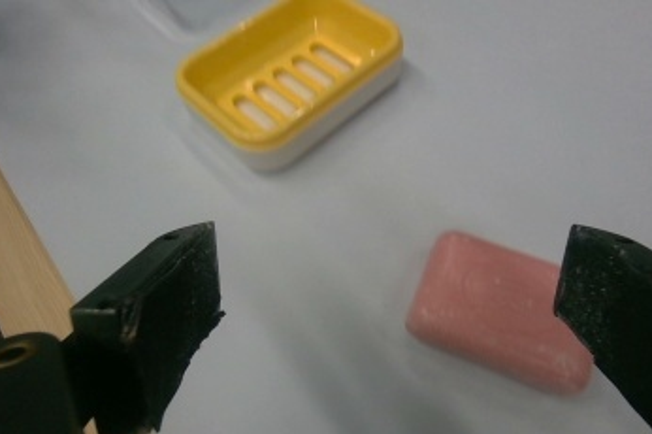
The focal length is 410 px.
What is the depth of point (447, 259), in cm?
19.2
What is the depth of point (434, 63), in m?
0.294
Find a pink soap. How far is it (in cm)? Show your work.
Location: (481, 316)
Opposite edges: (490, 364), (533, 259)
Apparent span = √((533 − 490)² + (364 − 259)²) = 113 px
Real span ≈ 5.1 cm
Distance = focal length × real span ÷ apparent span = 410 × 5.1 ÷ 113 = 18.5 cm
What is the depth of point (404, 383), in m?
0.192
